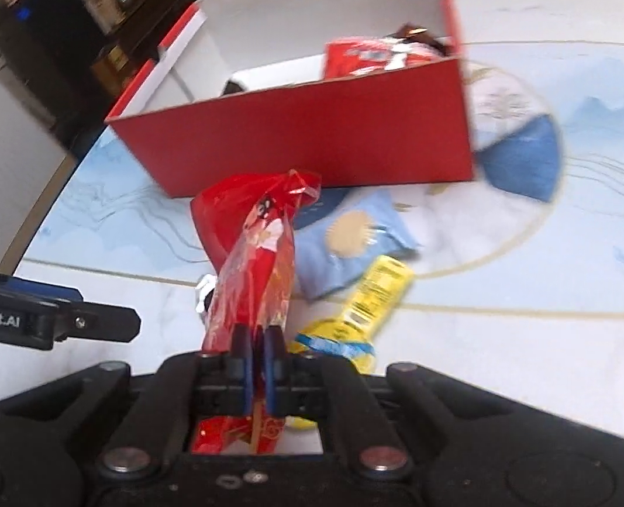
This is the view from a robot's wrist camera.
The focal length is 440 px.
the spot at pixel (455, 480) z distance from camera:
0.05 m
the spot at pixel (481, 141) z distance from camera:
0.33 m
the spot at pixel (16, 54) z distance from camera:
1.82 m
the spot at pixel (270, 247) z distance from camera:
0.16 m
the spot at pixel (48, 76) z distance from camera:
1.94 m
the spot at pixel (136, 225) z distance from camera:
0.41 m
